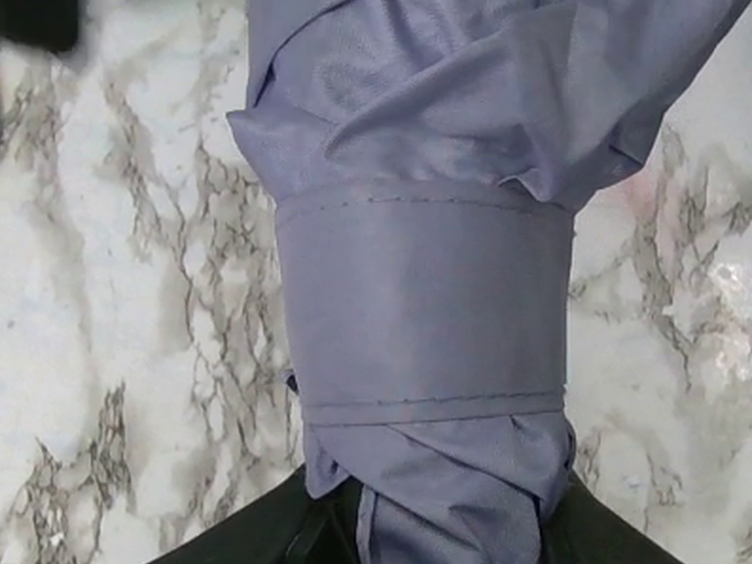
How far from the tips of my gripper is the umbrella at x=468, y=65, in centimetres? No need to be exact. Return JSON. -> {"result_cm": 8}
